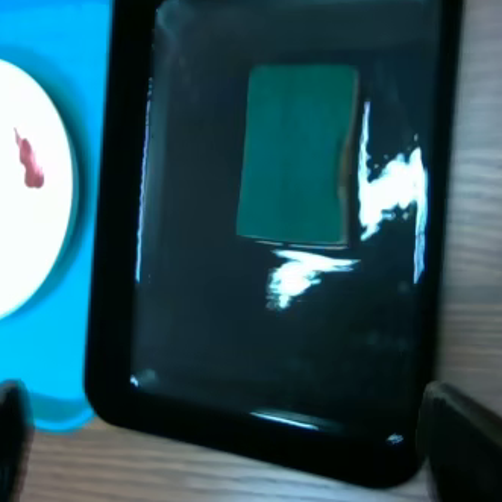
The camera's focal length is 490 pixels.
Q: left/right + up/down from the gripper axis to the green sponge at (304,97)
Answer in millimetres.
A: 41 mm right, 26 mm up.
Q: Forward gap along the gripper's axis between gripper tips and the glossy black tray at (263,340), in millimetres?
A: About 166 mm.
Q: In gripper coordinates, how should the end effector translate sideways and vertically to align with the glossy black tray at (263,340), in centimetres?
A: 2.3 cm right, 11.1 cm down.
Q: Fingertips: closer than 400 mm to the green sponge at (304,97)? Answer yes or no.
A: Yes.
